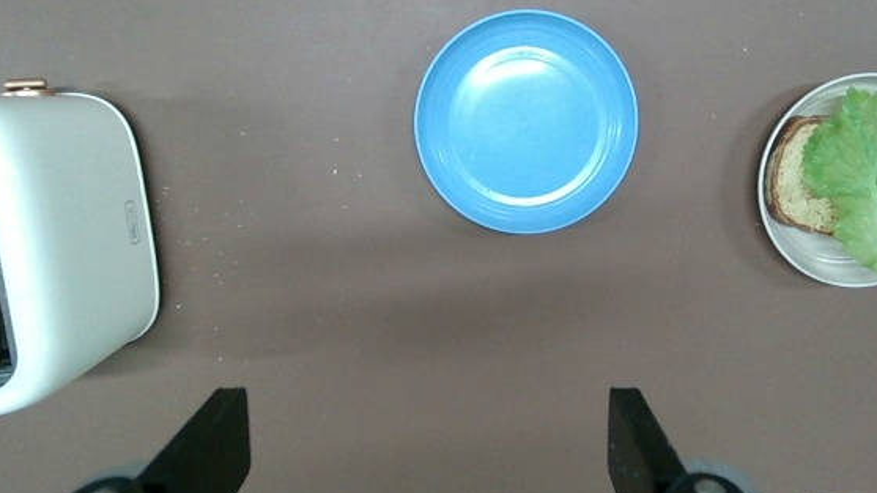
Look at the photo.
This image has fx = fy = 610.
**End effector frame, image vertical: up or down toward the blue plate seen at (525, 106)? Return JSON.**
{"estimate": "up"}

**What distance is the blue plate from the camera at, in inches? No need to be exact. Return JSON.**
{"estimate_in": 22}

**how far left-right is the toaster relative to the hand
(in inches) No need to be exact. Return JSON. Count right as positive.**
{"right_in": -11}

**how far ahead of the gripper tips is the toaster along its axis
(in inches) No need to be exact. Return JSON.**
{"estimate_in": 10}

**Where's the blue plate relative to the claw, left or right? Return JSON.**
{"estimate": "right"}

